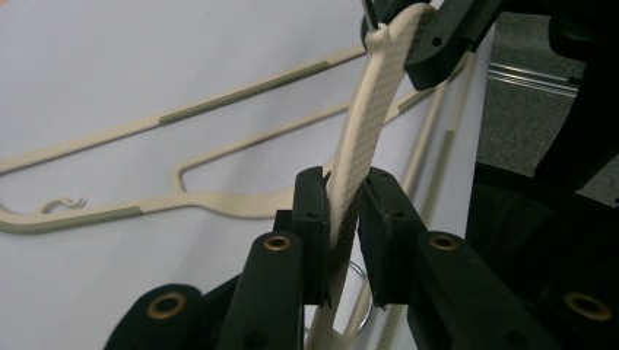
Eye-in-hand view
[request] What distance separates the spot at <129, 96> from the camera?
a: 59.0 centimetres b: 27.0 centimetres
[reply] b: 27.0 centimetres
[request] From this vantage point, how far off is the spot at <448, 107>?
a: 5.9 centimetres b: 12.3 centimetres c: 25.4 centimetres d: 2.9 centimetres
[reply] c: 25.4 centimetres
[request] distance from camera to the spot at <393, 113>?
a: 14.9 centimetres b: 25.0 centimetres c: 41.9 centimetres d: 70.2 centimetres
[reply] b: 25.0 centimetres
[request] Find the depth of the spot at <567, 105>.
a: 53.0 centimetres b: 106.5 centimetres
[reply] b: 106.5 centimetres
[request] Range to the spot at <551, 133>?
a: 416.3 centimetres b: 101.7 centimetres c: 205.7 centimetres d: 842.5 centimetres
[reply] b: 101.7 centimetres
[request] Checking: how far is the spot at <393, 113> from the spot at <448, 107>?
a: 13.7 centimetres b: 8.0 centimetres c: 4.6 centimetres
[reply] c: 4.6 centimetres
